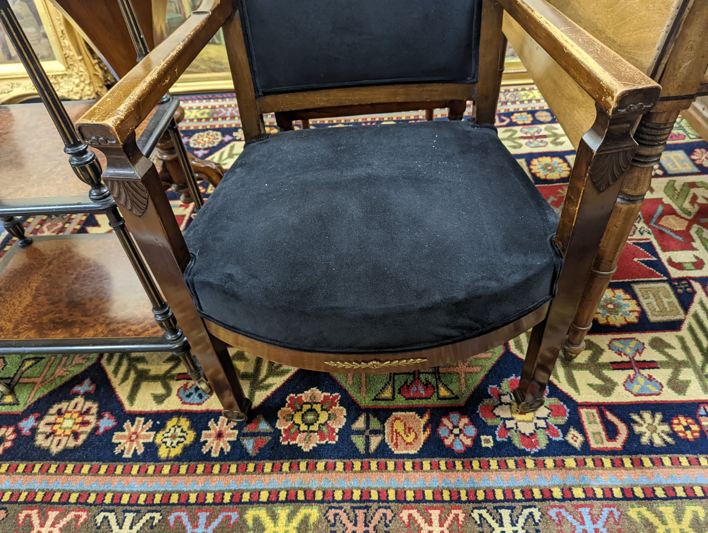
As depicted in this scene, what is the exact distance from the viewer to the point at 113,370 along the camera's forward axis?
46.0 inches

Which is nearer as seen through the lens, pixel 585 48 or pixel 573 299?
pixel 585 48

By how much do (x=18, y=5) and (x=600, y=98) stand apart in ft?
7.61

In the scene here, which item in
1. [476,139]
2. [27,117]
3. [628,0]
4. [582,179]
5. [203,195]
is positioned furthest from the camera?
[203,195]

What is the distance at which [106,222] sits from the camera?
1574mm

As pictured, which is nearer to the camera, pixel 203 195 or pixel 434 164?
pixel 434 164

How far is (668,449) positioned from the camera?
92 cm

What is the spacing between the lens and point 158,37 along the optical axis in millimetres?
1365

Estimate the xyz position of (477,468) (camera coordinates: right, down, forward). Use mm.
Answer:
(245, 402, 926)

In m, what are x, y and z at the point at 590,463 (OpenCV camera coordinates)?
(0.46, 0.39, 0.92)

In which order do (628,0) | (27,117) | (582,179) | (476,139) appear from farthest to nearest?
1. (27,117)
2. (476,139)
3. (628,0)
4. (582,179)

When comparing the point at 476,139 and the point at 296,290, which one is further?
the point at 476,139

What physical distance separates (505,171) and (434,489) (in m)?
0.61

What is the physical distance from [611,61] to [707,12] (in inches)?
6.4

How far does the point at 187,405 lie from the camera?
3.54ft

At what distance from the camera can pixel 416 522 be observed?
0.86 metres

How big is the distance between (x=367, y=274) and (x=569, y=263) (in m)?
0.31

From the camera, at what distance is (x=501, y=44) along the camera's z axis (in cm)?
93

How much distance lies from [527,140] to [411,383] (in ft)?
3.83

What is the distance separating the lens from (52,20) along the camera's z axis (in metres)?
1.94

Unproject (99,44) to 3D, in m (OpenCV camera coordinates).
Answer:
(-0.72, -0.63, 1.32)

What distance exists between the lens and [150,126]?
0.90m

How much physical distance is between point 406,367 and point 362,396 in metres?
0.37
